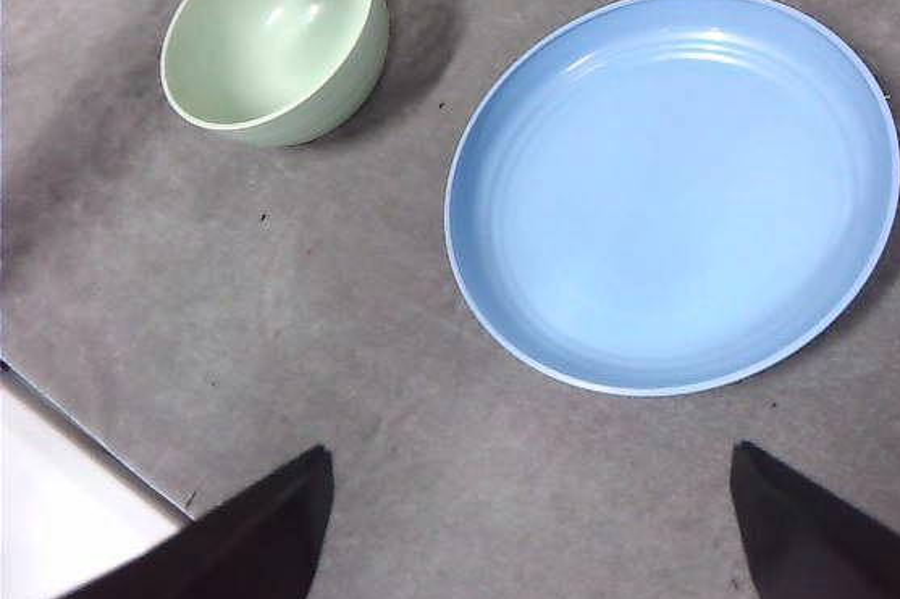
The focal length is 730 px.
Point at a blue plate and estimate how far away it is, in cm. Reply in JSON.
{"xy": [672, 191], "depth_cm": 34.5}
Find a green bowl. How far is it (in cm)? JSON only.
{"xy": [275, 49], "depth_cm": 46.0}
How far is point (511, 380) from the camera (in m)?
0.342
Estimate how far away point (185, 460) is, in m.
0.382
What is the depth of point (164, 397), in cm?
40.1
